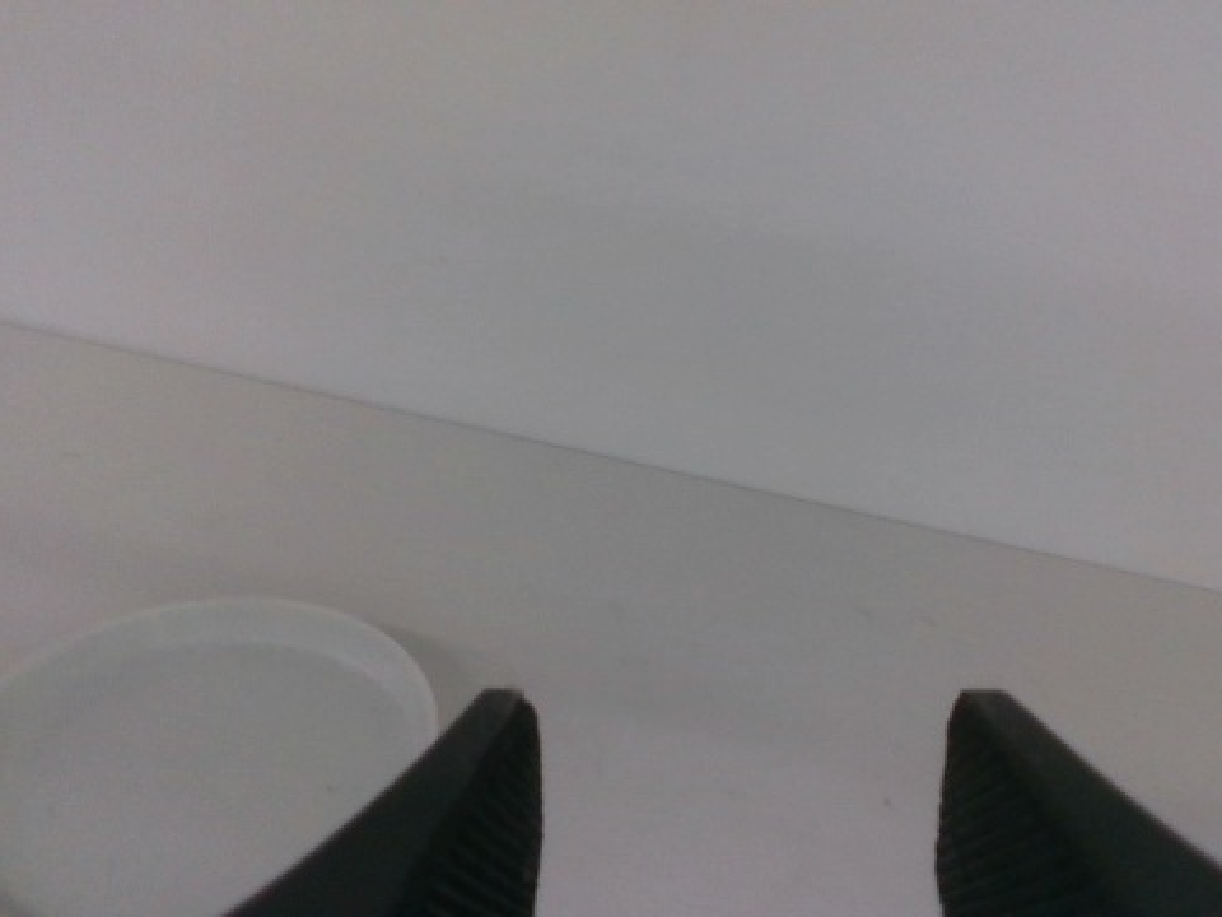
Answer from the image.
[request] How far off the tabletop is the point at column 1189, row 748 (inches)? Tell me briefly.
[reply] It's 0.0 in up.
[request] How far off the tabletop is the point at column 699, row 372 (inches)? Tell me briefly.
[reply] Its height is 2.4 in.
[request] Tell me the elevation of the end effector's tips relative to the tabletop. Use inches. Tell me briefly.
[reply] I'd estimate 11.1 in.
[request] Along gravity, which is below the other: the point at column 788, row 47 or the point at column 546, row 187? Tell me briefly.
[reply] The point at column 546, row 187 is lower.
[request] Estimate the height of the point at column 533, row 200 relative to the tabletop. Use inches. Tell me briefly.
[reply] It's 5.7 in up.
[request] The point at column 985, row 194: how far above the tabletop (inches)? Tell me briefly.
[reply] It's 7.5 in up.
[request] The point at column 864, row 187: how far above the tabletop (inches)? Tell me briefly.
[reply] Its height is 7.2 in.
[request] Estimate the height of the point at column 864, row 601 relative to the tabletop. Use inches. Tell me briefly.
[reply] Its height is 0.0 in.
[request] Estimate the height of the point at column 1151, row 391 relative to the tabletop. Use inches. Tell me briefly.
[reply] Its height is 4.1 in.
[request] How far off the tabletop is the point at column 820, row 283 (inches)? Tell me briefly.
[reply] It's 5.1 in up.
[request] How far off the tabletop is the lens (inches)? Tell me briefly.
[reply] It's 14.6 in up.
